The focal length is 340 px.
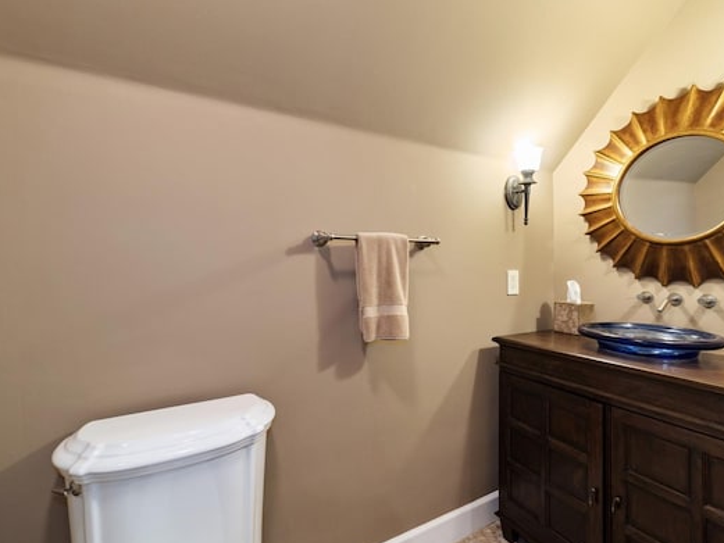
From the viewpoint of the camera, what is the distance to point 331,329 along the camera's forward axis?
4.37ft

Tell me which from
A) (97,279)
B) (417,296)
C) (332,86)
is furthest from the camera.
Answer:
(417,296)

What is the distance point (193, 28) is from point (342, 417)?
4.62 feet

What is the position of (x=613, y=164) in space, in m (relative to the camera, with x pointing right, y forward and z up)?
(1.21, 1.58, 0.51)

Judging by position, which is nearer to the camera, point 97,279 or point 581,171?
point 97,279

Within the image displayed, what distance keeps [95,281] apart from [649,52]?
234 centimetres

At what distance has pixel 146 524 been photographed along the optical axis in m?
0.84

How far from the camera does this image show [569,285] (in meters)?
1.63

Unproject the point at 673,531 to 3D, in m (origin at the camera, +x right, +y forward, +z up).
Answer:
(0.93, 0.98, -0.78)

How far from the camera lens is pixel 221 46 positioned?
1.07 metres

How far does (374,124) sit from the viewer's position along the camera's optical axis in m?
1.38

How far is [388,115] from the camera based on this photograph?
137 centimetres

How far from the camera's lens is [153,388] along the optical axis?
1073 mm

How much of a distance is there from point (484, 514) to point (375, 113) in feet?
6.35

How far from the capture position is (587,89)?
60.8 inches

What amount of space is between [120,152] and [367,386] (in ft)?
3.85

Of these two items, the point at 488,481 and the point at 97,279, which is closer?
the point at 97,279

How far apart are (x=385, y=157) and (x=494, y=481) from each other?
5.51ft

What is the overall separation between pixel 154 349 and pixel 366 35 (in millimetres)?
1245

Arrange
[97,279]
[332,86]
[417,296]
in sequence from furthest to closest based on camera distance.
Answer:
[417,296] → [332,86] → [97,279]

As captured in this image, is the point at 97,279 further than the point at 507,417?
No

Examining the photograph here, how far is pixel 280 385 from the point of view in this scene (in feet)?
4.09

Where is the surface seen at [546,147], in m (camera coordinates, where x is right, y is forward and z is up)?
(0.96, 1.71, 0.64)
